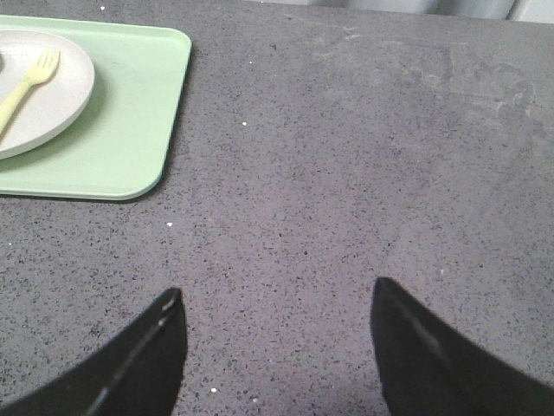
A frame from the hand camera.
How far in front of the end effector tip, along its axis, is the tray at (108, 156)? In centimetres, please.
29.2 centimetres
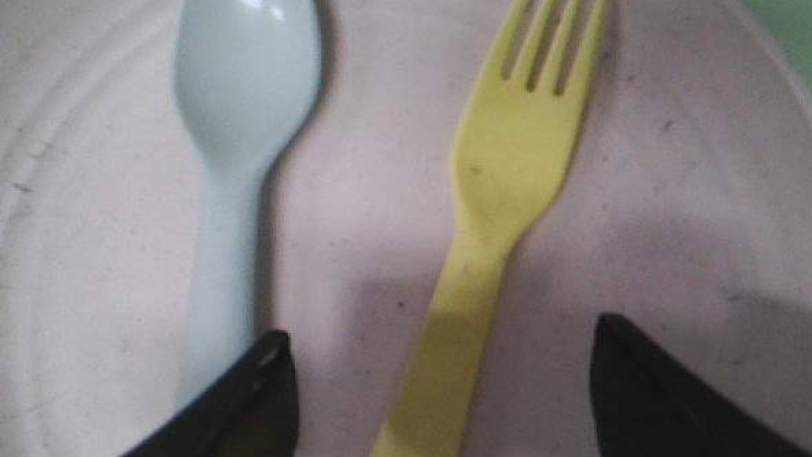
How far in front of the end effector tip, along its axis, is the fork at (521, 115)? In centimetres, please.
4.4 centimetres
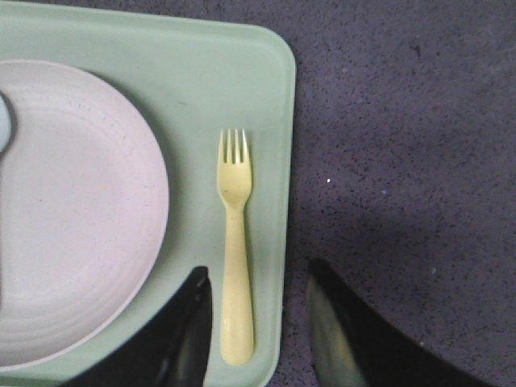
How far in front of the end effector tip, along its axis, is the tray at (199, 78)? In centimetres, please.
21.6 centimetres
